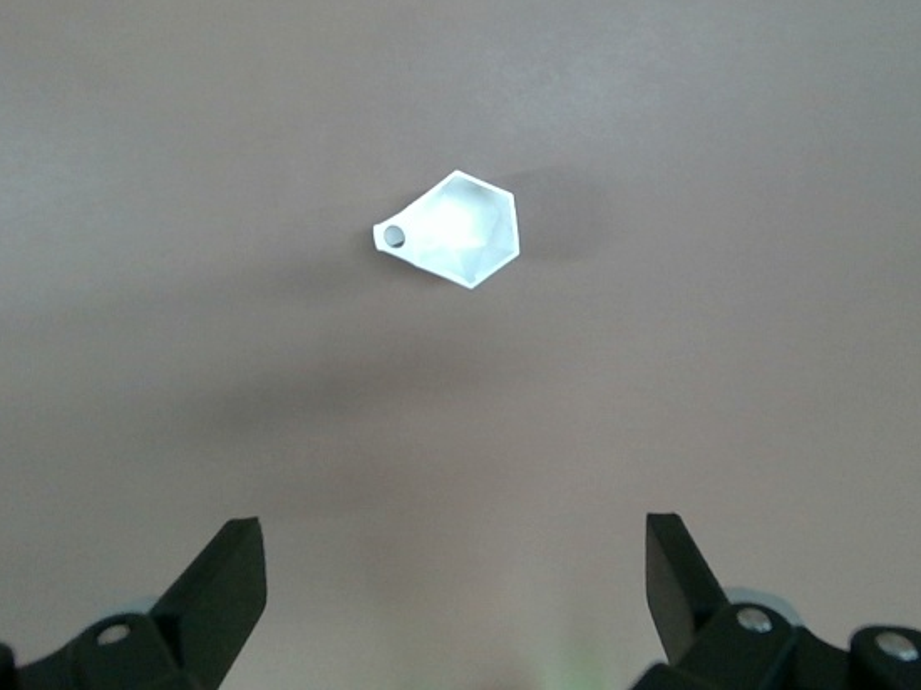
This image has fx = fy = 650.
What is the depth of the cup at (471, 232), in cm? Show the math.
Actual size ≈ 9.8 cm
Endpoints: (408, 206), (517, 252)
Apparent size = √((517 - 408)² + (252 - 206)²) = 118 px
Distance from the camera = focal length · actual size / apparent size = 650 · 9.8 / 118 = 54.0 cm
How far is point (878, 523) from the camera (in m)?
0.64
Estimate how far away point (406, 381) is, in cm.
59.8
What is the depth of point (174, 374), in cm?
59.0
